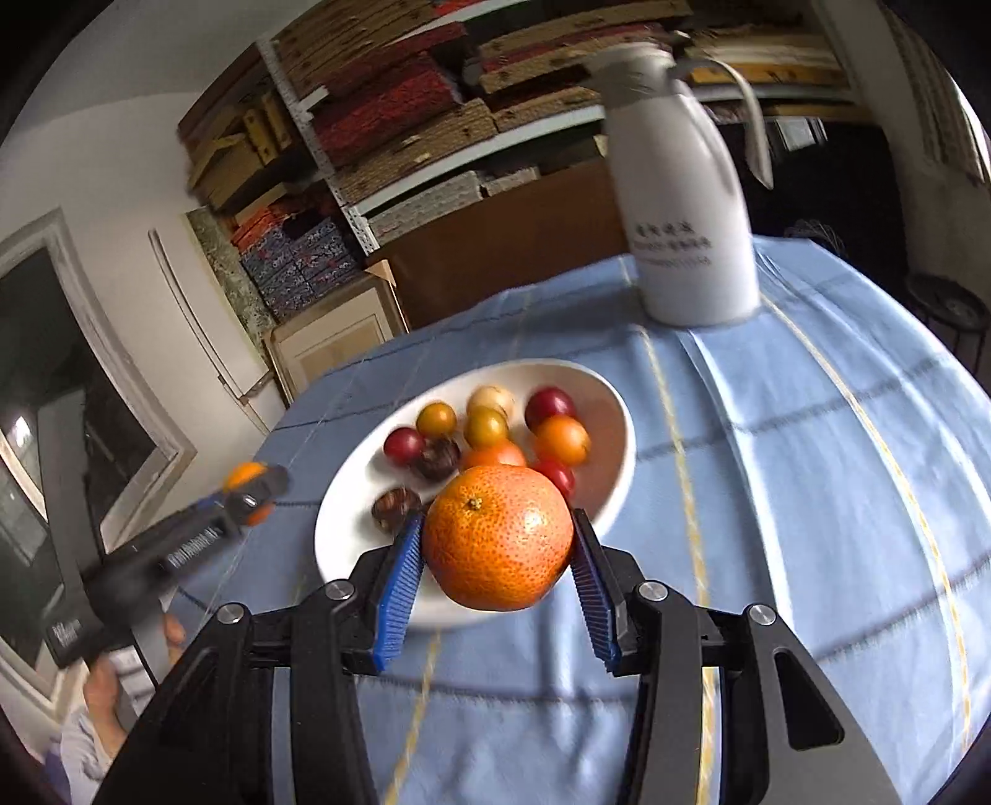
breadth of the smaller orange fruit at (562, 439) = 4 centimeters
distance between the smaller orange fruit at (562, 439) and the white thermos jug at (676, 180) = 25 centimeters
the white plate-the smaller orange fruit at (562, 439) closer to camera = the smaller orange fruit
